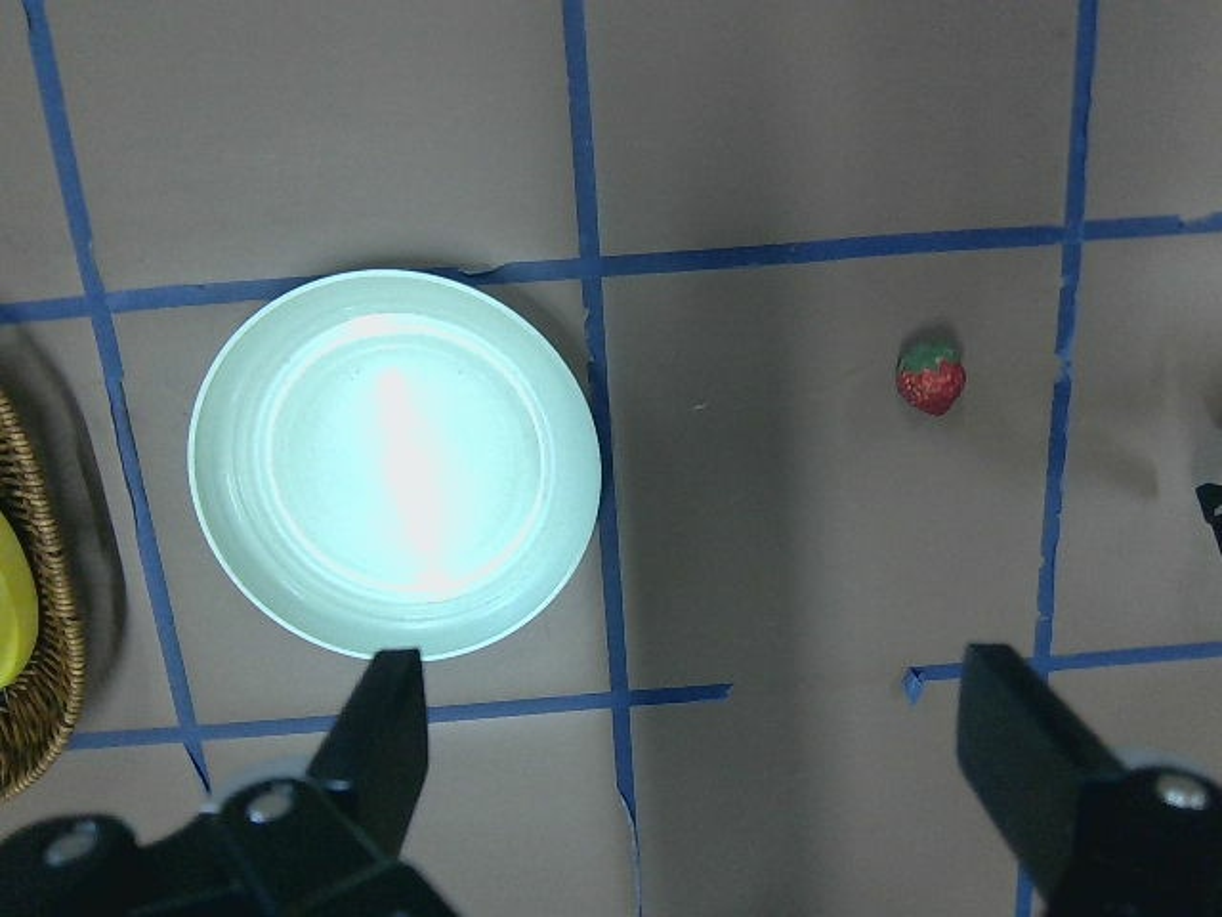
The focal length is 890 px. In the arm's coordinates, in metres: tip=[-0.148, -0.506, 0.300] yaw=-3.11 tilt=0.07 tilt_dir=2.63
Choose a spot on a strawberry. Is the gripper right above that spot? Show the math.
Strawberry: at (930, 377)
Going straight down, the gripper lands at: (627, 390)
Offset right in the image ≈ 0.144 m
Offset up in the image ≈ 0.006 m
Image right, in the arm's axes = (cos(yaw), sin(yaw)) = (cos(-3.11), sin(-3.11)) = (-1.000, -0.032)
Image up, in the arm's axes = (-sin(yaw), cos(yaw)) = (0.032, -1.000)
Move = offset right · image right + offset up · image up = 0.144 · (-1.000, -0.032) + 0.006 · (0.032, -1.000) = (-0.144, -0.011) m
New position = tip + move = (-0.148, -0.506) + (-0.144, -0.011) = (-0.292, -0.517) m
Distance to move = √((-0.144)² + (-0.011)²) = 0.144 m
Lined up (within 0.02 m)? 0.144 ≥ 0.02, so no
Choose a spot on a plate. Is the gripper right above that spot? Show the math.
Plate: at (396, 469)
Going straight down, the gripper lands at: (627, 390)
Offset right in the image ≈ -0.117 m
Offset up in the image ≈ -0.036 m
Image right, in the arm's axes = (cos(yaw), sin(yaw)) = (cos(-3.11), sin(-3.11)) = (-1.000, -0.032)
Image up, in the arm's axes = (-sin(yaw), cos(yaw)) = (0.032, -1.000)
Move = offset right · image right + offset up · image up = -0.117 · (-1.000, -0.032) + (-0.036) · (0.032, -1.000) = (0.116, 0.040) m
New position = tip + move = (-0.148, -0.506) + (0.116, 0.040) = (-0.032, -0.466) m
Distance to move = √(0.116² + 0.040²) = 0.123 m
Lined up (within 0.02 m)? 0.123 ≥ 0.02, so no
